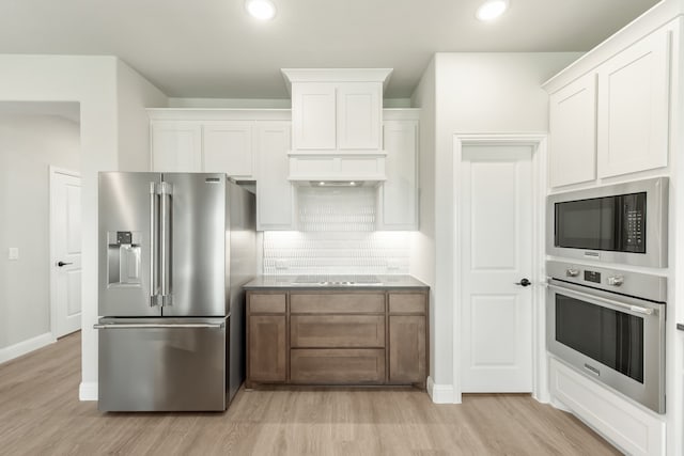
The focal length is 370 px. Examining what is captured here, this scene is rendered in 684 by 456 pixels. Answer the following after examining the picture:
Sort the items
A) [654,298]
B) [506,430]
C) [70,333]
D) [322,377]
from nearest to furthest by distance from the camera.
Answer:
[654,298]
[506,430]
[322,377]
[70,333]

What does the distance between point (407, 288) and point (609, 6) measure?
235 cm

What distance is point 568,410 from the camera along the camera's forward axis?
2748mm

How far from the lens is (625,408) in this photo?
82.1 inches

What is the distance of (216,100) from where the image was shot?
388cm

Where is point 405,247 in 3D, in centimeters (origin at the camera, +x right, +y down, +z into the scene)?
(66, 20, 381)

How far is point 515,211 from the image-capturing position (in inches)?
117

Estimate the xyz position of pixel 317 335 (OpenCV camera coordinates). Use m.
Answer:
(-0.20, 0.91, 3.09)

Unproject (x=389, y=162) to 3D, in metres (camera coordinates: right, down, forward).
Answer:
(0.44, -0.61, 3.42)

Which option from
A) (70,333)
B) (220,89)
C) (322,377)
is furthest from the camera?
(70,333)

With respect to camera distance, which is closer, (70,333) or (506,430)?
(506,430)

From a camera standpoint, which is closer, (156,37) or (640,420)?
(640,420)

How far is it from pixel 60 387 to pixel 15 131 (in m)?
2.83

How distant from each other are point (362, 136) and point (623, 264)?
205 centimetres

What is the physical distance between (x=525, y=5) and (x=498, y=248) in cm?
171

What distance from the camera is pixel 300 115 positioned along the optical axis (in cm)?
317

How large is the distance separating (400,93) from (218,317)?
2.75 metres

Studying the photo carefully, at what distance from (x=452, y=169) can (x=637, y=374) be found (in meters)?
1.71

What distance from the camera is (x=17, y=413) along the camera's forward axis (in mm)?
2770

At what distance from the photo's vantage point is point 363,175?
314cm

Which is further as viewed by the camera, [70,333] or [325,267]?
[70,333]

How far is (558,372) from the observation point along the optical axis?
9.01 feet

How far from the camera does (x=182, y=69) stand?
10.5 ft
